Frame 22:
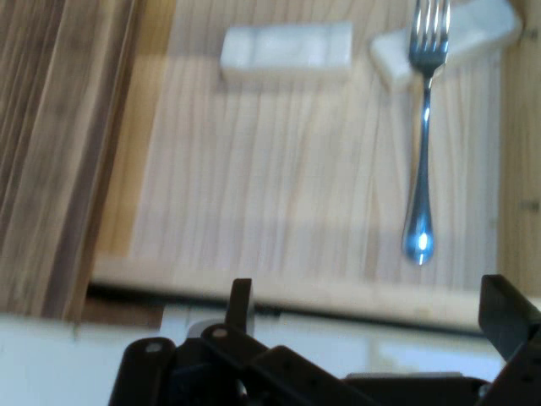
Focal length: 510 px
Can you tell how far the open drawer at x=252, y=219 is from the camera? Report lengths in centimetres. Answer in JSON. {"result_cm": 40.1}
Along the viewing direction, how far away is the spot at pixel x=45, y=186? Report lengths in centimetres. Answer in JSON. {"result_cm": 30.7}
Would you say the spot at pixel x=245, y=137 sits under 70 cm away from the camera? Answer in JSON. {"result": true}
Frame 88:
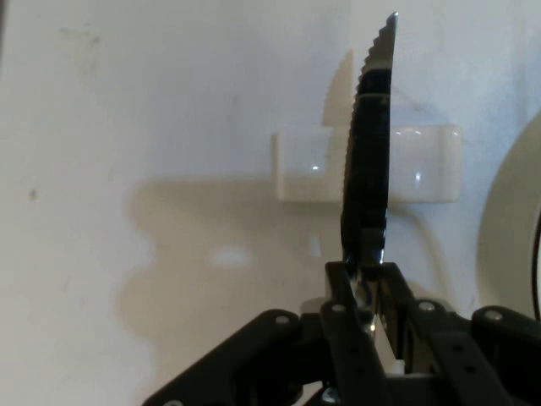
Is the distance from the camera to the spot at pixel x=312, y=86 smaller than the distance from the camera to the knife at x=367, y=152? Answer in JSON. {"result": false}
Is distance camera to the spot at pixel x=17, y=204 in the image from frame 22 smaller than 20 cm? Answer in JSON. {"result": false}
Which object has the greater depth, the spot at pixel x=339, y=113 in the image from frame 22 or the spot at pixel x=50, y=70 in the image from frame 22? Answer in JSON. {"result": "spot at pixel x=339, y=113 in the image from frame 22"}
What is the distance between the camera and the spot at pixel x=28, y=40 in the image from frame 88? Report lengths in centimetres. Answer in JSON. {"result_cm": 23.9}
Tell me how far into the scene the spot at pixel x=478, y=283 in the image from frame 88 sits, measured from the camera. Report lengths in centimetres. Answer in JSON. {"result_cm": 22.5}
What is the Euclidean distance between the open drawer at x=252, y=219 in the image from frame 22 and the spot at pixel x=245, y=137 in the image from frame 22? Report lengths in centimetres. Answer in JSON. {"result_cm": 7.1}
